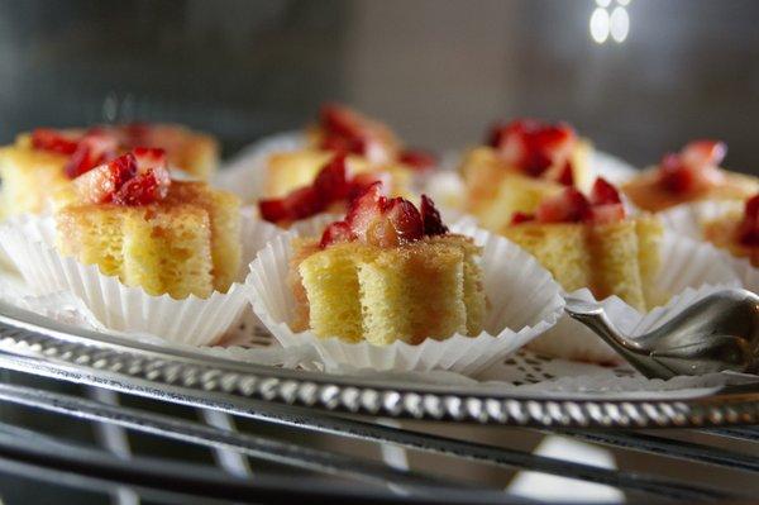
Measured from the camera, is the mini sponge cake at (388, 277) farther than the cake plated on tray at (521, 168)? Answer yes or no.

No

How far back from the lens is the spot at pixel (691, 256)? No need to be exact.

39 cm.

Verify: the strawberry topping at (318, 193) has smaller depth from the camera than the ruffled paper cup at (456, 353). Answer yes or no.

No

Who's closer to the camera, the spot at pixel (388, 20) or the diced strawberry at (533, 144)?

The diced strawberry at (533, 144) is nearer the lens.

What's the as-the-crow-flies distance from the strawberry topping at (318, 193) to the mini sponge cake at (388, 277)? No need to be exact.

Just about 8 cm.

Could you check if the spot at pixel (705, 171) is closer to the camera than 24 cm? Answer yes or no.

No

